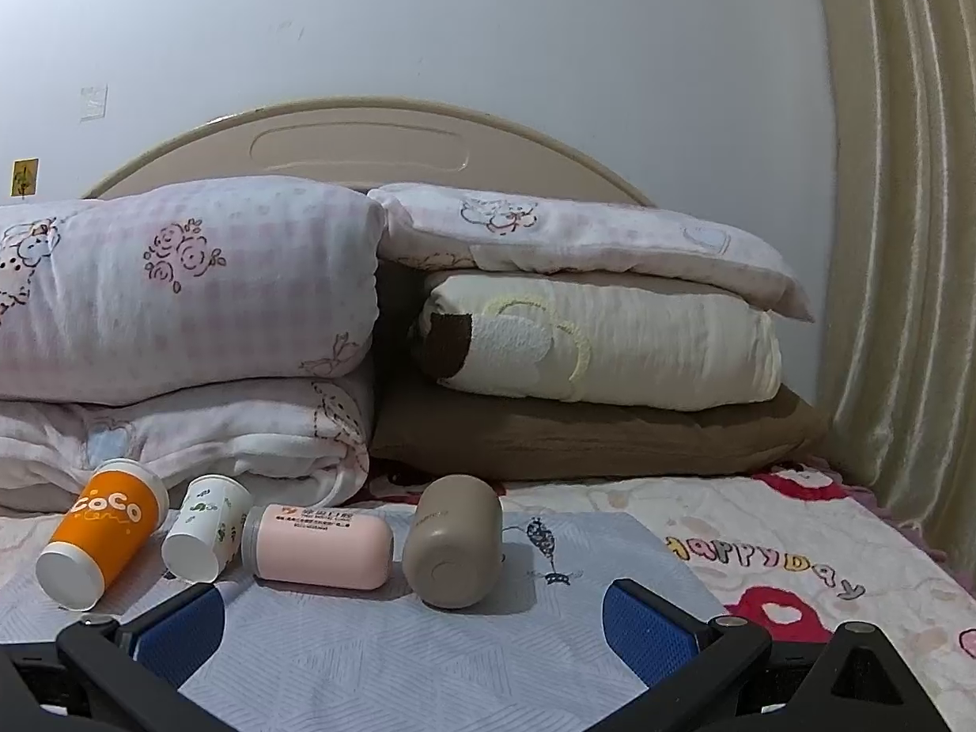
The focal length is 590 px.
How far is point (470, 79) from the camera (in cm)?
100.9
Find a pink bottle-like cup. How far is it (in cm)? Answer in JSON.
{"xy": [324, 545], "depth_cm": 44.9}
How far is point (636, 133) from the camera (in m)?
1.041
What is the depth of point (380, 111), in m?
0.968
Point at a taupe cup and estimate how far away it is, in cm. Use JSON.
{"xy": [452, 541], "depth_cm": 42.8}
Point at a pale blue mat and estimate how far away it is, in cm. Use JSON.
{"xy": [420, 656], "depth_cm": 39.7}
